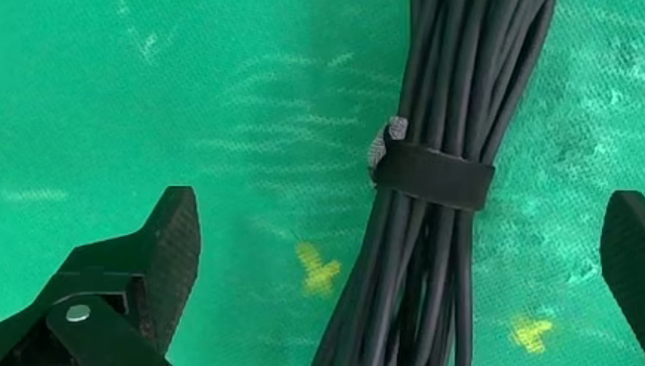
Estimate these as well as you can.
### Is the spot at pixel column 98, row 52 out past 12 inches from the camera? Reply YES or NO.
NO

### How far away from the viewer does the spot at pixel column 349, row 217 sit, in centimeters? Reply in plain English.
The distance between the lens and the spot at pixel column 349, row 217 is 19.0 centimeters.

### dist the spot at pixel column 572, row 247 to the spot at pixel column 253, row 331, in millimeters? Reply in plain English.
The estimated distance from the spot at pixel column 253, row 331 to the spot at pixel column 572, row 247 is 99 millimeters.

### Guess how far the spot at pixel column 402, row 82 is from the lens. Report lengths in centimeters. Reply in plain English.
From the viewpoint of this photo, the spot at pixel column 402, row 82 is 17.8 centimeters away.

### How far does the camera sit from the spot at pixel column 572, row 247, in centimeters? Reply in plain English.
The spot at pixel column 572, row 247 appears at a camera distance of 18.5 centimeters.

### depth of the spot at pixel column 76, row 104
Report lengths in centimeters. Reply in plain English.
Looking through the camera, the spot at pixel column 76, row 104 is about 18.9 centimeters away.

